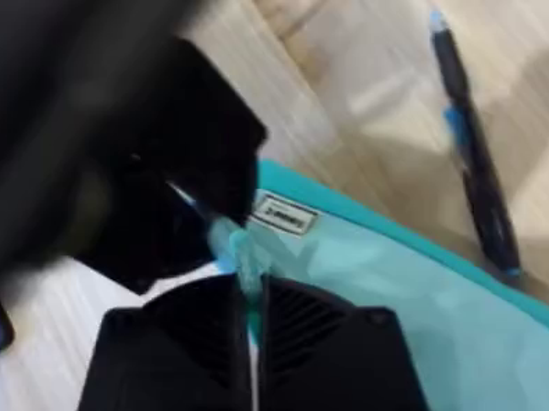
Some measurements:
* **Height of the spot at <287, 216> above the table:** 45 mm
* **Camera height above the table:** 293 mm
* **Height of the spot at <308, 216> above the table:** 43 mm
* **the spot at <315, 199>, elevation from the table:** 33 mm
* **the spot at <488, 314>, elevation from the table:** 54 mm
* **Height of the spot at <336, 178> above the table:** 0 mm
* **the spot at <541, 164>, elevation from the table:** 0 mm
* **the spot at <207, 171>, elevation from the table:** 116 mm
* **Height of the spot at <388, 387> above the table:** 194 mm
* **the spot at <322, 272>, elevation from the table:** 61 mm
